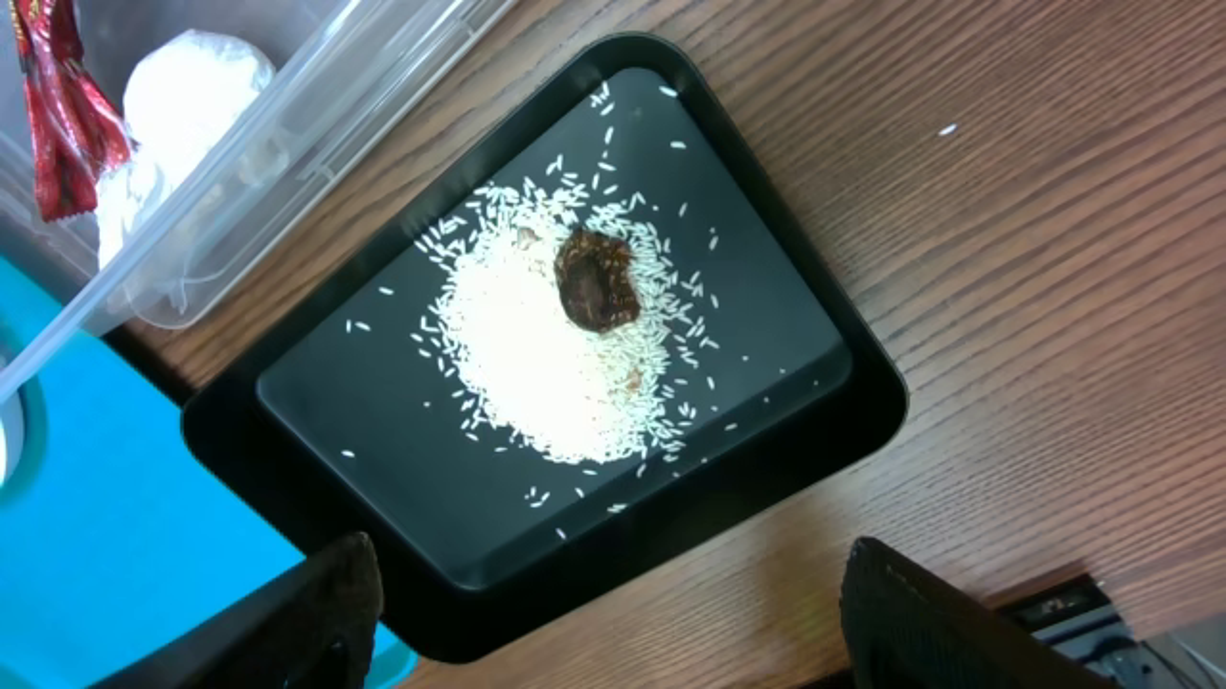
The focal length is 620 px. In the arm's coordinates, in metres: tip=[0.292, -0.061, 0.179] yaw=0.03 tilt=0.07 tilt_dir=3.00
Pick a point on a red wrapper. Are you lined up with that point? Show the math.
Red wrapper: at (79, 136)
Going straight down, the gripper lands at: (638, 249)
Error right in the image: about -0.212 m
Error up in the image: about 0.047 m
Image right, in the arm's axes = (cos(yaw), sin(yaw)) = (cos(0.03), sin(0.03)) = (1.000, 0.030)
Image up, in the arm's axes = (-sin(yaw), cos(yaw)) = (-0.030, 1.000)
Move = error right * image right + error up * image up = -0.212 * (1.000, 0.030) + 0.047 * (-0.030, 1.000) = (-0.213, 0.041) m
New position = tip + move = (0.292, -0.061) + (-0.213, 0.041) = (0.079, -0.020) m
Length of the move = sqrt((-0.213)^2 + 0.041^2) = 0.217 m
Lined up (within 0.02 m)? 0.217 >= 0.02, so no
